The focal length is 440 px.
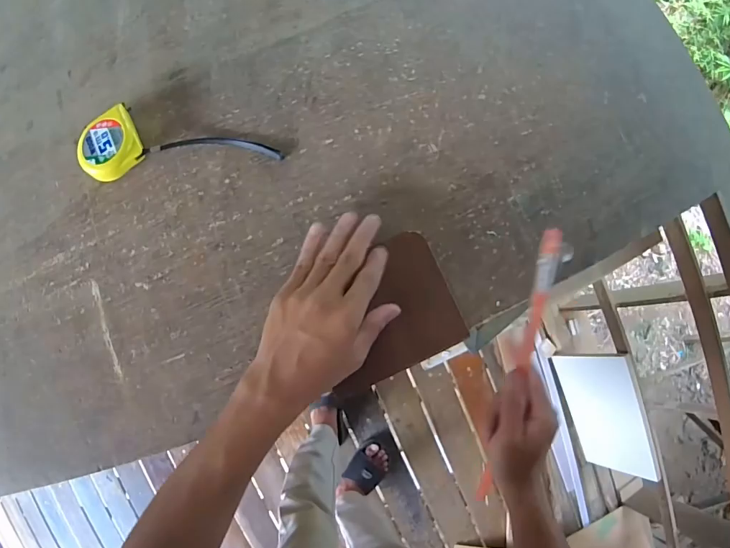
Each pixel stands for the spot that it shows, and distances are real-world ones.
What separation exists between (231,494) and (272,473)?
3.022 ft

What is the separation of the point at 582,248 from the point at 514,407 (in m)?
0.181

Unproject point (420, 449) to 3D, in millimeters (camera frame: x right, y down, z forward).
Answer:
(144, 482, 1138)

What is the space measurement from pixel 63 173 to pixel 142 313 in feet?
0.623

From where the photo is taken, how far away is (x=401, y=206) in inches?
16.21

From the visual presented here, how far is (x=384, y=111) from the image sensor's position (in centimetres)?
42.3

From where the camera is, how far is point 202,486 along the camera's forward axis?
285 mm

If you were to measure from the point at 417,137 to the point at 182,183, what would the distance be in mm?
239

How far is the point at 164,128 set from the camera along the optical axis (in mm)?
408

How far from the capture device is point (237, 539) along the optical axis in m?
1.089

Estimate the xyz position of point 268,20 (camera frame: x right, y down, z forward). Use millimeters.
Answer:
(-112, -280, 428)

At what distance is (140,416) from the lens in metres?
0.374

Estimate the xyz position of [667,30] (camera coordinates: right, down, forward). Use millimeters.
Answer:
(444, -353, 464)

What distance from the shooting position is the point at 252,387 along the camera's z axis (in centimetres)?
32.3

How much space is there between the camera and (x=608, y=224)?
42.0 cm

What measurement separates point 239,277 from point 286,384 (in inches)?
4.88

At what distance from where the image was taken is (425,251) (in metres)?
0.405

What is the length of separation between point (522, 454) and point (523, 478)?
2.4 cm
